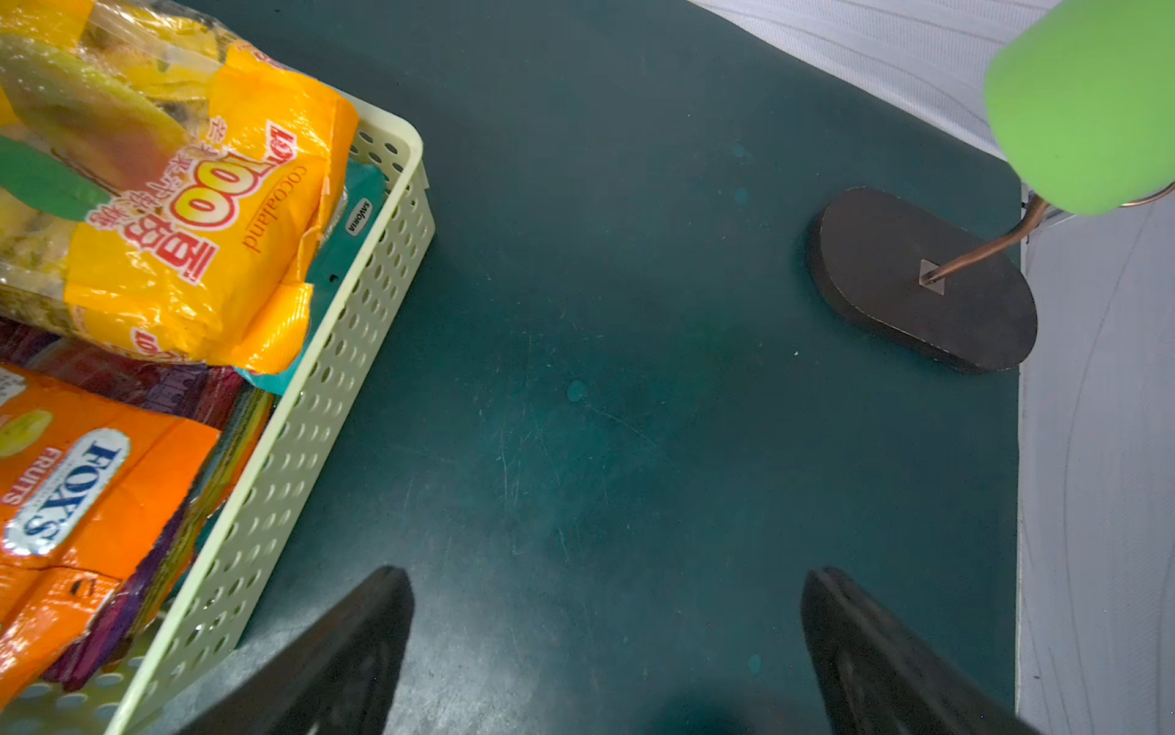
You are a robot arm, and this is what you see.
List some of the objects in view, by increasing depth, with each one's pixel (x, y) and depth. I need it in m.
- light green plastic basket: [213, 607], 0.192 m
- teal snack package: [365, 184], 0.249 m

